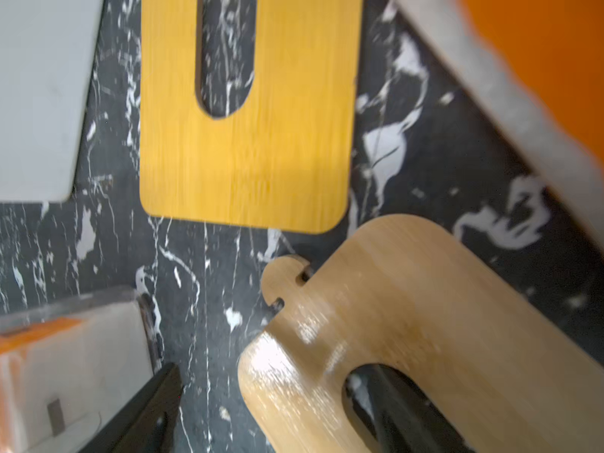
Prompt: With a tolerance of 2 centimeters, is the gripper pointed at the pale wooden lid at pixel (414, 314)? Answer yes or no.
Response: No

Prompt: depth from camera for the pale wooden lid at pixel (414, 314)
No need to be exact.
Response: Around 9 centimeters

